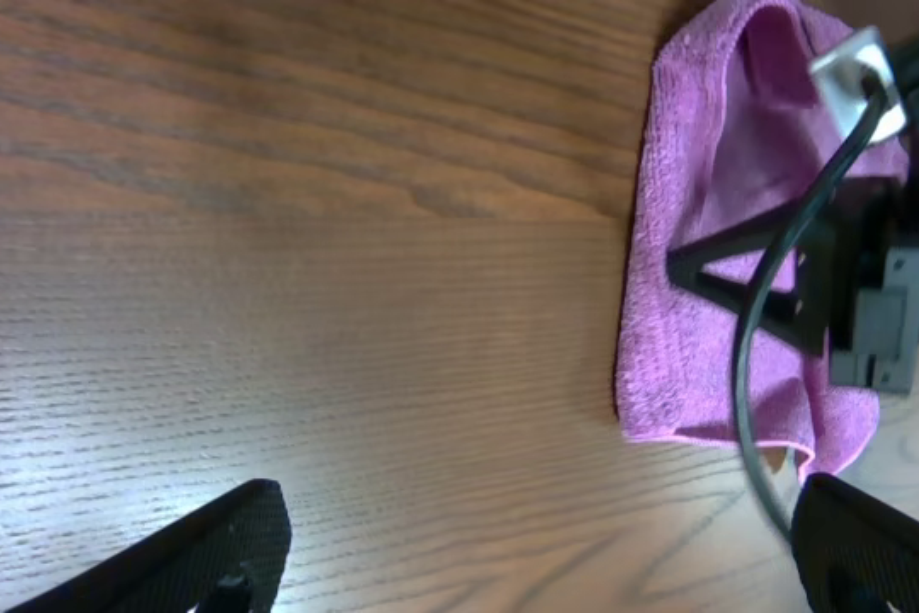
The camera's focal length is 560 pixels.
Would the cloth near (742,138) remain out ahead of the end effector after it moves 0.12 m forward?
yes
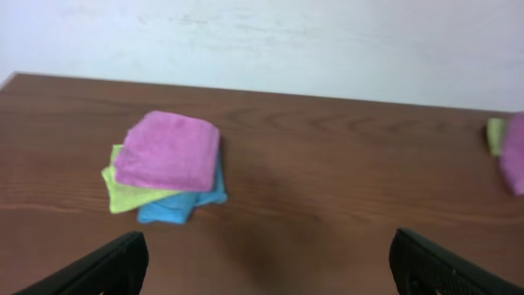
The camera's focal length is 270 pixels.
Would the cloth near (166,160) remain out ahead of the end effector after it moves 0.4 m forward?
no
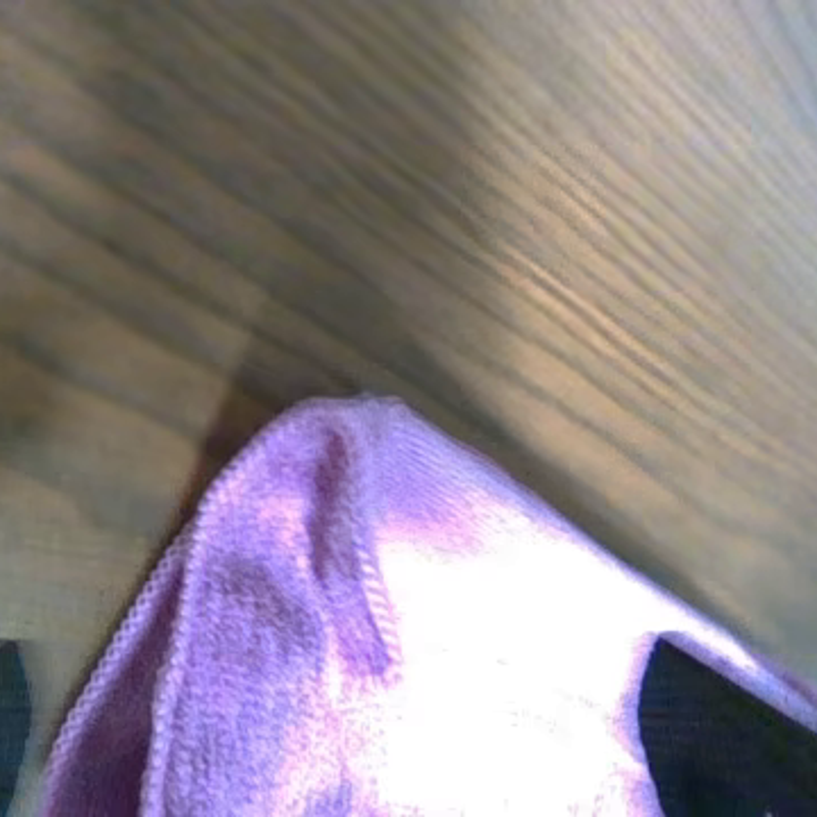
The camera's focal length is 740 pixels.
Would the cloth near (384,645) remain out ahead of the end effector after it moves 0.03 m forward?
yes
